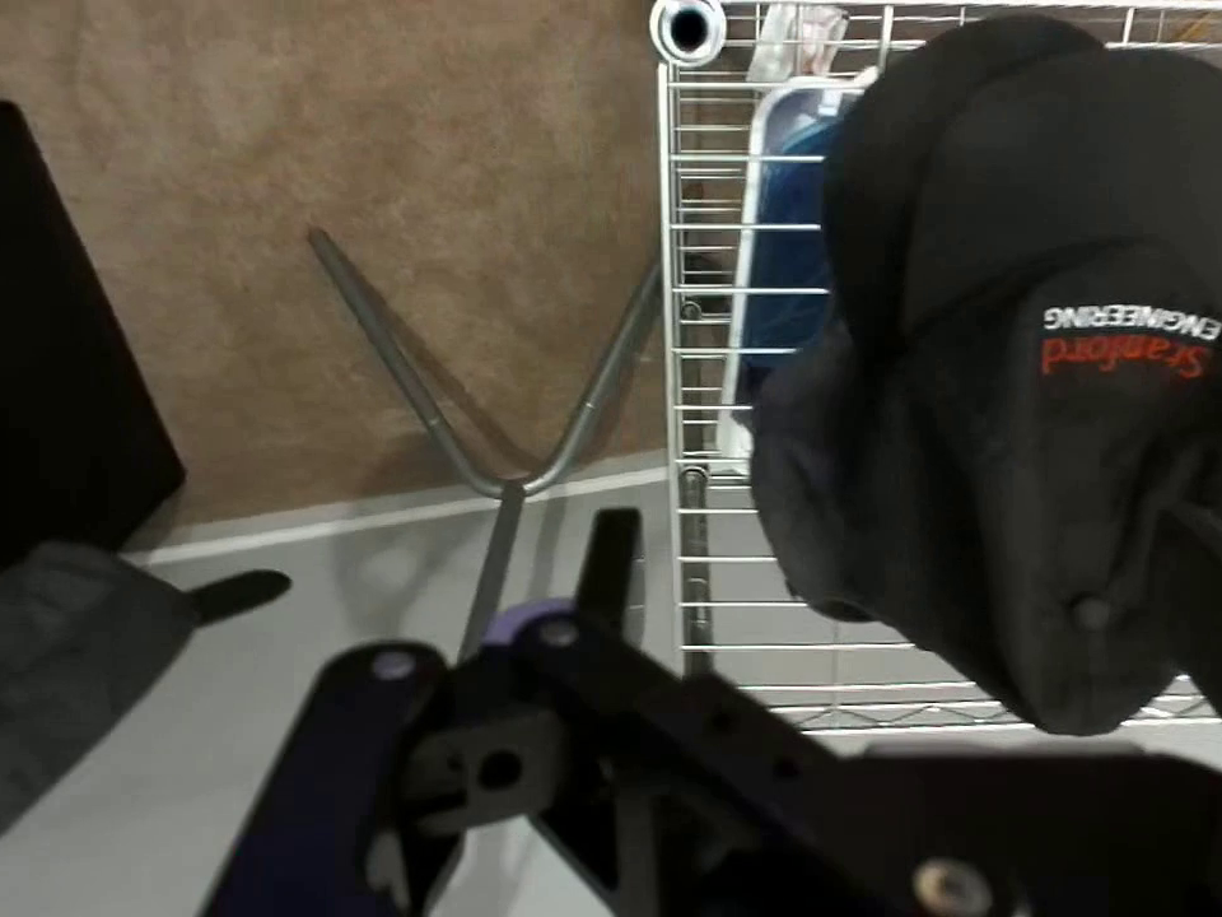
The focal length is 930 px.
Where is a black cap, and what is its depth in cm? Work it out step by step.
Position in the image: (1046, 386)
Edge pixels: (965, 671), (1149, 51)
Apparent size = √((1149 − 965)² + (671 − 51)²) = 647 px
Physical size ≈ 26.0 cm
Depth = focal length × physical size ÷ apparent size = 930 × 26.0 ÷ 647 = 37.4 cm
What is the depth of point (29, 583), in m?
0.509
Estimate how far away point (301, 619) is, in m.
1.303
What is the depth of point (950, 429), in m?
0.371
